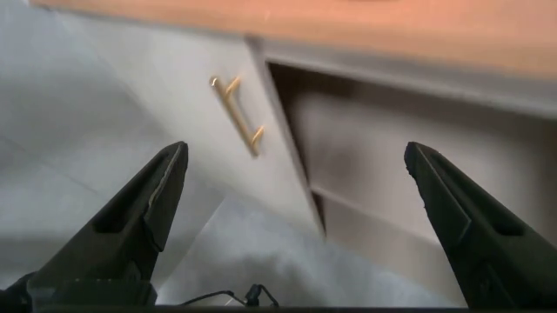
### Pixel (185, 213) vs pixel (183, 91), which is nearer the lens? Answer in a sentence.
Pixel (183, 91) sits closer.

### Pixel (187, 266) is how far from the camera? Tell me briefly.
About 95.5 centimeters from the camera.

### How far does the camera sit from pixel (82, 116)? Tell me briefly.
57.6 centimeters or so.

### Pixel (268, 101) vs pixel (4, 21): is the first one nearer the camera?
yep

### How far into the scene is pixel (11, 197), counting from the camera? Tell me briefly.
53.6 centimeters or so.

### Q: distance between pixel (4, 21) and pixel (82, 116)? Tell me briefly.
Straight line: 18.8 centimeters.

